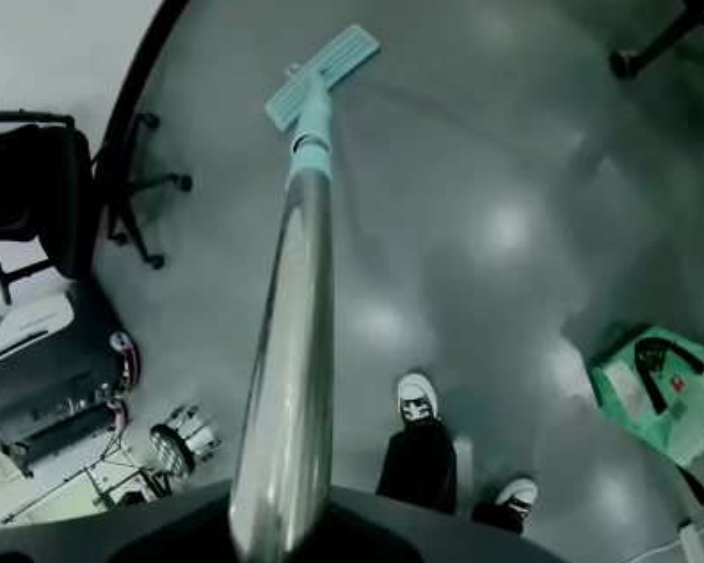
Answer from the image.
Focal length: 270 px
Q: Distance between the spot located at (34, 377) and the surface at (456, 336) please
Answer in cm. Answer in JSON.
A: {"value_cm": 186}
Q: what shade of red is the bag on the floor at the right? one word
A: Green
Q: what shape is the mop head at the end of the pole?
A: Long, thin rectangle
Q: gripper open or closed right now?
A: Can't tell, the jaws aren't clearly visible in this view.
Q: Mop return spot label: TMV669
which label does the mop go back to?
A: The mop goes back to the spot labelled TMV669.
